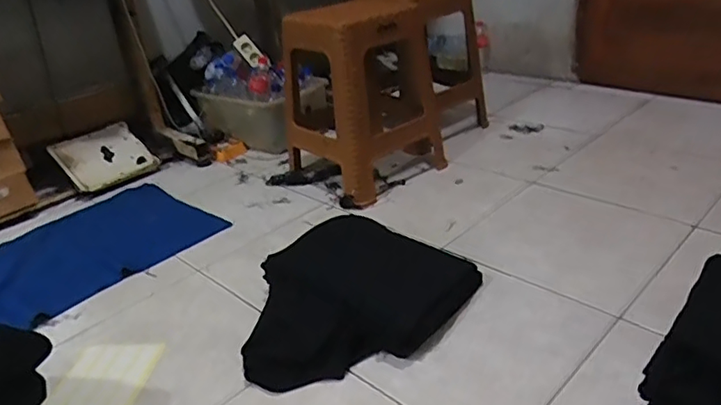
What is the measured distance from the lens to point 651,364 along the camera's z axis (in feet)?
2.307

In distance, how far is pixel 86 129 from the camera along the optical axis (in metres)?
1.697

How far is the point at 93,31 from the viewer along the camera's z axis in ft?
5.267

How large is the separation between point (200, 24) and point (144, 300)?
46.89 inches

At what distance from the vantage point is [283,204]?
146.9cm

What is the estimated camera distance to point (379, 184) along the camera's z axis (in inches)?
58.32

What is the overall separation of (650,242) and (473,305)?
431 mm

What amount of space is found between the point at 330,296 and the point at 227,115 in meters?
0.895

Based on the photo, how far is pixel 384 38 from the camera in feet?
4.230

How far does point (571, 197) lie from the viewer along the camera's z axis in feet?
4.456

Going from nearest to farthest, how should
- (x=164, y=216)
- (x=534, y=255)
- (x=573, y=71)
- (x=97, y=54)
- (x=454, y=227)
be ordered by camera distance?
(x=534, y=255) → (x=454, y=227) → (x=164, y=216) → (x=97, y=54) → (x=573, y=71)

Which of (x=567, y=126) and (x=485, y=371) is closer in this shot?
(x=485, y=371)

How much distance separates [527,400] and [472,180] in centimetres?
74.0

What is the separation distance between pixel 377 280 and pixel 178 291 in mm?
432

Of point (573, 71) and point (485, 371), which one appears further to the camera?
point (573, 71)

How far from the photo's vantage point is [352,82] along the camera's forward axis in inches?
51.75

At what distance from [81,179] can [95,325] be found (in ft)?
2.193

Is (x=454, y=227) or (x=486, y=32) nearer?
(x=454, y=227)

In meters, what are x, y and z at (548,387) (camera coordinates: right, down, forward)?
(0.291, 0.286, 0.860)

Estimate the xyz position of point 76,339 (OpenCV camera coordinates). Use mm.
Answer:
(-546, 264, 1065)

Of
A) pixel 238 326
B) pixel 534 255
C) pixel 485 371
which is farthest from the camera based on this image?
pixel 534 255

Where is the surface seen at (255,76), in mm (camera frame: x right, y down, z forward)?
(-318, -381, 1672)

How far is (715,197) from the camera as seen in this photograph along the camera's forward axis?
1.297 m
